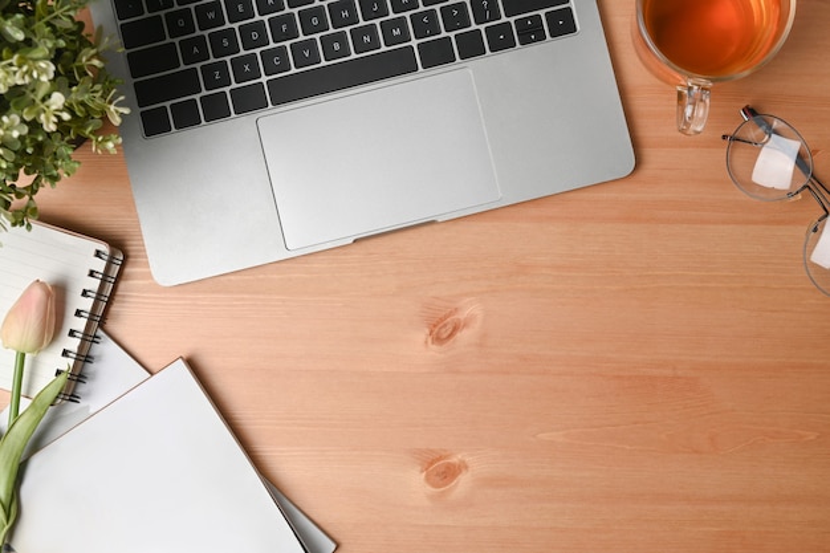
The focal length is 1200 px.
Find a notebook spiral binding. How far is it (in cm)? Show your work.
Pixel: (90, 318)
Edges: (66, 401), (108, 253)
Span in pixels = sqrt((108 - 66)^2 + (401 - 253)^2) = 154 px
Physical span ≈ 9.5 cm
Distance from the camera = focal length * physical span / span in pixels = 1200 * 9.5 / 154 = 74.0 cm
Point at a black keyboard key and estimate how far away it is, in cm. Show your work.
Pixel: (342, 76)
Edges: (268, 93), (415, 59)
Span in pixels = sqrt((415 - 268)^2 + (93 - 59)^2) = 151 px
Physical span ≈ 9.2 cm
Distance from the camera = focal length * physical span / span in pixels = 1200 * 9.2 / 151 = 73.1 cm
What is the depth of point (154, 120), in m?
0.732
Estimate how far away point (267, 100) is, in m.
0.735
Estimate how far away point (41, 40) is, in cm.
63.1
